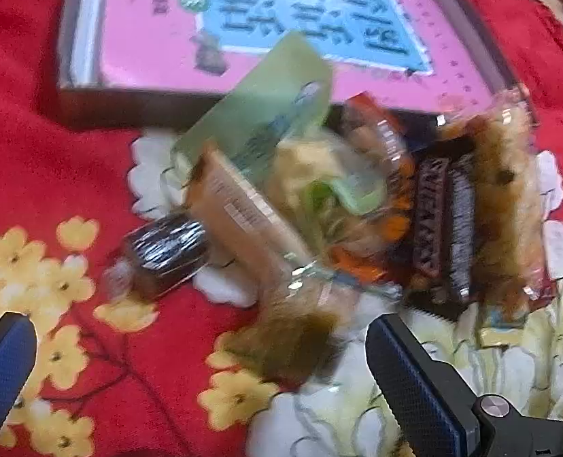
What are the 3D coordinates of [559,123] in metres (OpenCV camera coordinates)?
(0.280, -0.094, 0.340)

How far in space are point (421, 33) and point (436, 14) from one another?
4.8 cm

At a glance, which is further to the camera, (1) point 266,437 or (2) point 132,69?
(2) point 132,69

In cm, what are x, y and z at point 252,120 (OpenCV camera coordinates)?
(-1.2, -4.6, 17.5)

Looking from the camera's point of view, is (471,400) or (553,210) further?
(553,210)

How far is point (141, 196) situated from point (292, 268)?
2.86 inches

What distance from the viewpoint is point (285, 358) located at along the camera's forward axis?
15.1 centimetres

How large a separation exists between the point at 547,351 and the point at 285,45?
23.3 centimetres

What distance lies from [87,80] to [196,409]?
0.159m

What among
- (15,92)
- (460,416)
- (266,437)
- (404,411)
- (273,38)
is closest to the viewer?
(460,416)

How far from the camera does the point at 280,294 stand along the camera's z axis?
5.86 inches

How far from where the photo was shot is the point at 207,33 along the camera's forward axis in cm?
22.2

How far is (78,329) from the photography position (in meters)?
0.139

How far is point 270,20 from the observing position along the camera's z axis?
243 millimetres

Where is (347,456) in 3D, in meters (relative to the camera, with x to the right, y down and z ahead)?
(0.031, 0.096, 0.158)

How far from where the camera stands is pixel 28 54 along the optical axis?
17.8cm

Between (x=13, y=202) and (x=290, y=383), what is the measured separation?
0.135m

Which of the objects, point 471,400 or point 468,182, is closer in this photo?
point 471,400

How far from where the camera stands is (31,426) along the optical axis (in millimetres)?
116

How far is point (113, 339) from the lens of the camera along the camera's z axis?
14.4cm

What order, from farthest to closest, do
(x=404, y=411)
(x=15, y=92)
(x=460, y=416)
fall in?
1. (x=15, y=92)
2. (x=404, y=411)
3. (x=460, y=416)

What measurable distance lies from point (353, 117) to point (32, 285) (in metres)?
0.147

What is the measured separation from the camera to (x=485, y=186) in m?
0.182
